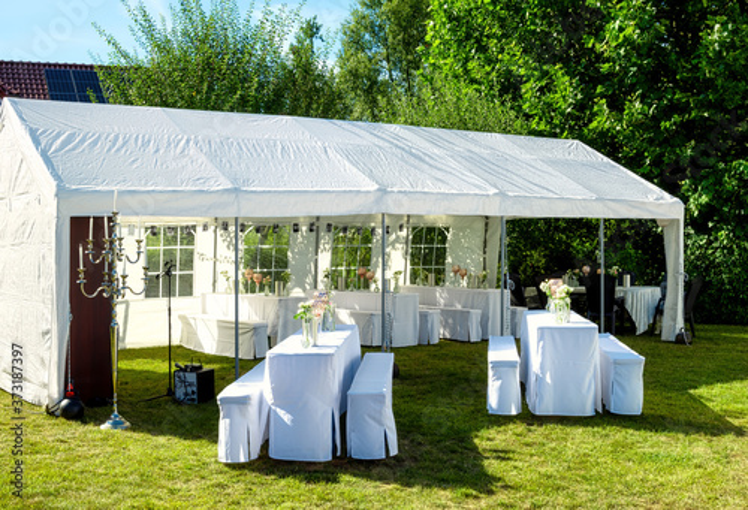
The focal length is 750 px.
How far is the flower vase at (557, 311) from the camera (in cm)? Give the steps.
Opposite edges: (558, 298), (558, 323)
True span: about 22.1 cm
Apparent span = 323 - 298 = 25 px
Depth = focal length * true span / apparent span = 750 * 22.1 / 25 = 663.0 cm
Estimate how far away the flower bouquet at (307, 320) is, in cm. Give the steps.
Opposite edges: (313, 299), (305, 348)
True span: about 36.1 cm
Apparent span = sqrt((313 - 305)^2 + (348 - 299)^2) = 50 px
Depth = focal length * true span / apparent span = 750 * 36.1 / 50 = 541.5 cm
